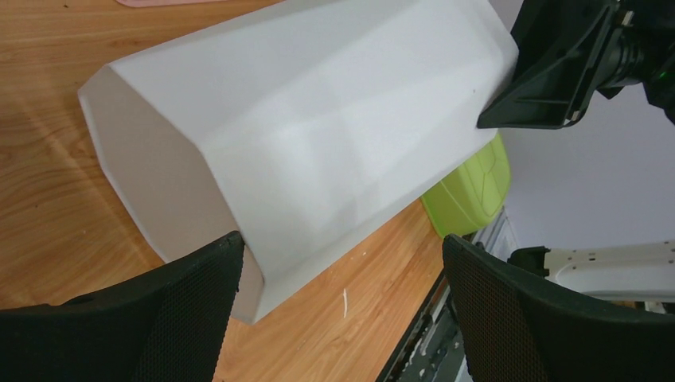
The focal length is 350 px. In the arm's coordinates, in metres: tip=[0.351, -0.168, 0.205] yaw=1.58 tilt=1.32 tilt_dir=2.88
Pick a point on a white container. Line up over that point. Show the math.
White container: at (279, 125)
Spot straight below the gripper: (294, 246)
Gap right in the image ≈ -0.021 m
Gap up in the image ≈ 0.055 m
Image right, in the arm's axes = (cos(yaw), sin(yaw)) = (cos(1.58), sin(1.58)) = (-0.009, 1.000)
Image up, in the arm's axes = (-sin(yaw), cos(yaw)) = (-1.000, -0.009)
Move = gap right × image right + gap up × image up = -0.021 × (-0.009, 1.000) + 0.055 × (-1.000, -0.009) = (-0.055, -0.021) m
Target = tip + move = (0.351, -0.168) + (-0.055, -0.021) = (0.296, -0.189) m
Length of the move = √((-0.055)² + (-0.021)²) = 0.059 m
Already lined up (within 0.02 m)? 0.059 ≥ 0.02, so no
